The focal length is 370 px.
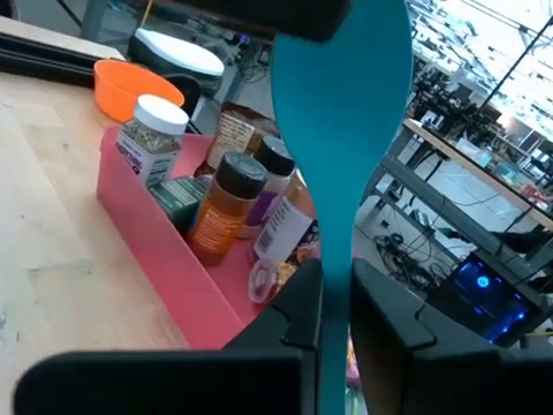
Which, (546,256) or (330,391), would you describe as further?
(546,256)

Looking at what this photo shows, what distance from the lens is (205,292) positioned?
0.258 m

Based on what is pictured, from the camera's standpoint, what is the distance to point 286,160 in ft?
1.231

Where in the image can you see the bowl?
(134,89)

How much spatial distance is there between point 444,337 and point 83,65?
0.627m

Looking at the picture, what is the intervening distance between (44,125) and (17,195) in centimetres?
13.0

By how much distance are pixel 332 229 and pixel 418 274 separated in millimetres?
2656

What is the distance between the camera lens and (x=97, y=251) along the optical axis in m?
0.315

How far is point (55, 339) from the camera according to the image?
0.798ft

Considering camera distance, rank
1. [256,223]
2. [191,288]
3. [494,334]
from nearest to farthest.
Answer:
[191,288] < [256,223] < [494,334]

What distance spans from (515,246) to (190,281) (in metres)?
2.454

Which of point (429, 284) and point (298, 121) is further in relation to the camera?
point (429, 284)

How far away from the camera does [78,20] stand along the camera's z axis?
2879 millimetres

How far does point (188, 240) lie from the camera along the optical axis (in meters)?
0.357

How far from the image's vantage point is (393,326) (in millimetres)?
64

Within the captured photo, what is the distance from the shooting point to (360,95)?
0.082 metres

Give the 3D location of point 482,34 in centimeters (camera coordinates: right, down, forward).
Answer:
(204.5, -172.4, 355.9)

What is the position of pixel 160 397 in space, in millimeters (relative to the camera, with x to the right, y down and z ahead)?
(-11, 18, 36)
